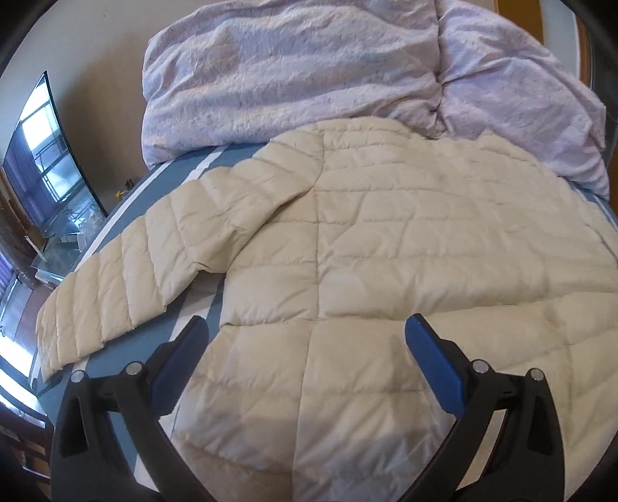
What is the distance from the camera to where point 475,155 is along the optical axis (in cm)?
26.4

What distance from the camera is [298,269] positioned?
0.166 meters

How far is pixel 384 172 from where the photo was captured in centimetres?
23.6

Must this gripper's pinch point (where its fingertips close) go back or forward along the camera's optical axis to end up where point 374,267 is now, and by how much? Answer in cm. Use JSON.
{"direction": "forward", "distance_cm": 2.7}

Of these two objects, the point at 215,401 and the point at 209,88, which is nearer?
the point at 215,401

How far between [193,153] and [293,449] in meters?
0.514

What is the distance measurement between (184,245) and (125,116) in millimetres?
712

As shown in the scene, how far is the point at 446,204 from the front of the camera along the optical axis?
0.641ft

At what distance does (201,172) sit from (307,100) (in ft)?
0.716

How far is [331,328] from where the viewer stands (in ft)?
0.430

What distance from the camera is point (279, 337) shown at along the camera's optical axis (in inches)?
5.19

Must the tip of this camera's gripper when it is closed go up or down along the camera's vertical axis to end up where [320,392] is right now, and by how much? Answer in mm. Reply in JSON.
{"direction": "down", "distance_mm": 37}

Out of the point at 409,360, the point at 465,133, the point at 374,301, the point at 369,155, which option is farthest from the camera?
the point at 465,133

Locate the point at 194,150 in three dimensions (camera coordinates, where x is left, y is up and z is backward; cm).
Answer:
(23.5, 20.8, -41.7)

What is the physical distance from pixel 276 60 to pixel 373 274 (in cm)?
39.4

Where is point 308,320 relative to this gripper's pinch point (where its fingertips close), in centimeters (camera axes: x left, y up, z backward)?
(-0.1, -0.6, -0.7)

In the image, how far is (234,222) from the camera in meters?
0.194

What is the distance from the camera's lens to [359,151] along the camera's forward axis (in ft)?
0.878

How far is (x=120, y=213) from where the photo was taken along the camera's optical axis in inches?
12.53

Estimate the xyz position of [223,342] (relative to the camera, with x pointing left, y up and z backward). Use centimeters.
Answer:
(5.3, -5.7, -13.6)

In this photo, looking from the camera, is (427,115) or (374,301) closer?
(374,301)

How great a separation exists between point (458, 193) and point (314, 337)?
8.17 inches

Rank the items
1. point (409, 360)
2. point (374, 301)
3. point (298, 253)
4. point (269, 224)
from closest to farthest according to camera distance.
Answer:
point (409, 360), point (374, 301), point (298, 253), point (269, 224)

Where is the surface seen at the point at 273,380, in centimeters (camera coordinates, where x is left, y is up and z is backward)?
(1.8, -6.9, -11.3)

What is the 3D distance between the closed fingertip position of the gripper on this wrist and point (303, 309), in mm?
14

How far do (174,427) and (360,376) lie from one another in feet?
0.389

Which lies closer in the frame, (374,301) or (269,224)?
(374,301)
